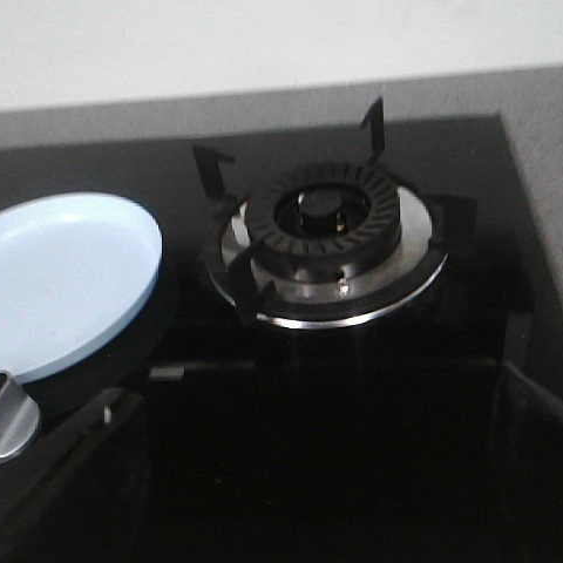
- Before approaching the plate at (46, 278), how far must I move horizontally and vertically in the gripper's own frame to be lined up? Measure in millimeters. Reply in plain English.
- Aligning the claw with the plate at (46, 278) in the gripper frame takes 194mm left and 85mm down.
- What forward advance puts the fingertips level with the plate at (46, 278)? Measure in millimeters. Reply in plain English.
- The along-axis distance from the fingertips to the plate works out to 295mm.
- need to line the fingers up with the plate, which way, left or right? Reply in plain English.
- The plate lies to the gripper's left.
